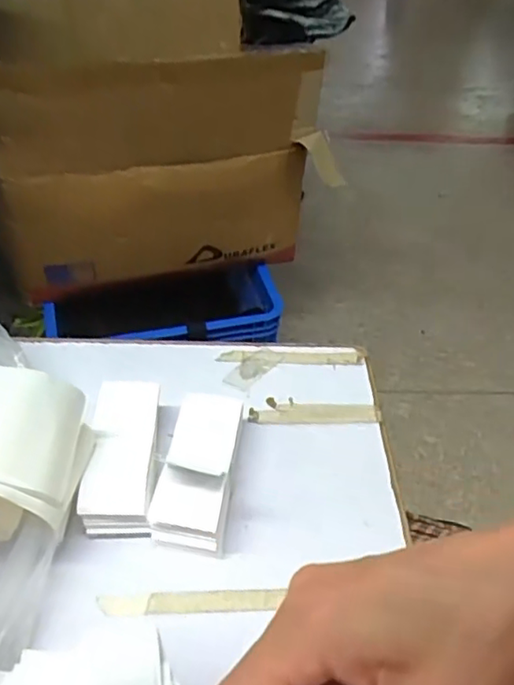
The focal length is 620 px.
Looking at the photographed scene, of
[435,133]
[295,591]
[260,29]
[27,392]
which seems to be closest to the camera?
[295,591]

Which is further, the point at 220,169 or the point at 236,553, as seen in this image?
the point at 220,169

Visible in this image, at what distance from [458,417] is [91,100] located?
0.974 m

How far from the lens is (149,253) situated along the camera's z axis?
1041 millimetres

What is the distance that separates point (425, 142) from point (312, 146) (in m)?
1.297

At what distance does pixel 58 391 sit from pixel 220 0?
3.429 feet

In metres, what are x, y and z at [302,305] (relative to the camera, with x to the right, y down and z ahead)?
(0.109, -0.089, 1.468)

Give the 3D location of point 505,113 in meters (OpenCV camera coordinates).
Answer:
(0.970, -0.892, 2.406)

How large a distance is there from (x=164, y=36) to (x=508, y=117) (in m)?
1.722

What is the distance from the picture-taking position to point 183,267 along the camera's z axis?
109.2 centimetres

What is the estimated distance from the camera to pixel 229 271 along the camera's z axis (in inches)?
47.25

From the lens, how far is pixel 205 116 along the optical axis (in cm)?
93.7

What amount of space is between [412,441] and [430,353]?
0.287m

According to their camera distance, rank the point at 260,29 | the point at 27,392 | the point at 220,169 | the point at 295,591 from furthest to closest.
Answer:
1. the point at 260,29
2. the point at 220,169
3. the point at 27,392
4. the point at 295,591

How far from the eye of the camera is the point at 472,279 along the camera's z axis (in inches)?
65.16

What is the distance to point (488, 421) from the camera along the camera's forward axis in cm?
130.3

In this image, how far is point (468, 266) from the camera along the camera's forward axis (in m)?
1.691

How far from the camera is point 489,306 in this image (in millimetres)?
1587

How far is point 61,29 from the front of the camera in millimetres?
1121

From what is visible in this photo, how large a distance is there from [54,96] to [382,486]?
0.739 meters

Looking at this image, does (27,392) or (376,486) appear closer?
(27,392)

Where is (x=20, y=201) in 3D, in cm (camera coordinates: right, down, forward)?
(-35.8, -21.4, 92.3)

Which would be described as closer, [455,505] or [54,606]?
[54,606]
